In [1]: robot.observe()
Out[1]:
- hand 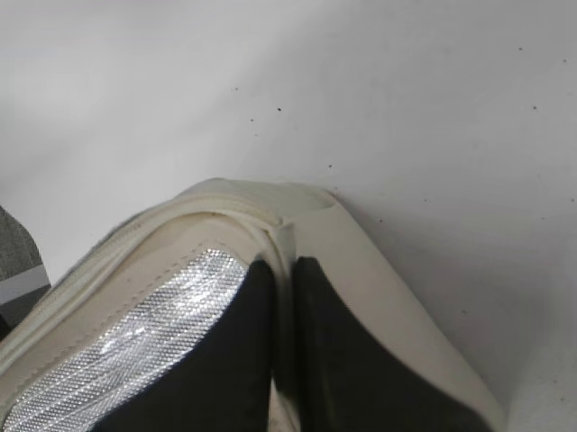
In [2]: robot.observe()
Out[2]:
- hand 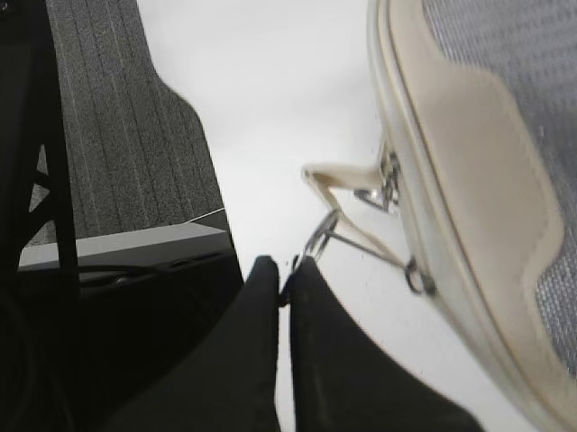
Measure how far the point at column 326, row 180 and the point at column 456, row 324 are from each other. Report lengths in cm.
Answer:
approx. 15.4 centimeters
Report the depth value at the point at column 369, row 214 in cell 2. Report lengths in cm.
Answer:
approx. 27.4 centimeters
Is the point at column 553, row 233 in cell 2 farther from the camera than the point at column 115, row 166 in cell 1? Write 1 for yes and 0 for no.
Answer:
0
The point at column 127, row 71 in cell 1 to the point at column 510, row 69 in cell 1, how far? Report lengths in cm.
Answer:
approx. 23.9 centimeters
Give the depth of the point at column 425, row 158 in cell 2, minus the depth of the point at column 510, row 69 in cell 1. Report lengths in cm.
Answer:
-8.7 centimeters
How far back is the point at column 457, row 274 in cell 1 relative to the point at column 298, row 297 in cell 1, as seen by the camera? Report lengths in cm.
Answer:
approx. 13.6 centimeters
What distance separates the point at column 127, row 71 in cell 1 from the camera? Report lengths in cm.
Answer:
approx. 30.7 centimeters
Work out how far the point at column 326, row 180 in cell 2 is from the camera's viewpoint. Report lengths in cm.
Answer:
approx. 27.8 centimeters
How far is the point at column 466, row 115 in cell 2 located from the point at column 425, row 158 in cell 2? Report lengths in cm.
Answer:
approx. 1.8 centimeters
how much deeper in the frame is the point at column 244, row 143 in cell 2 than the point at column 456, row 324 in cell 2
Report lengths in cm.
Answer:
approx. 17.8 centimeters
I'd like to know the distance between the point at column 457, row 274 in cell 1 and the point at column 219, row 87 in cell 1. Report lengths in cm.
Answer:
approx. 17.9 centimeters
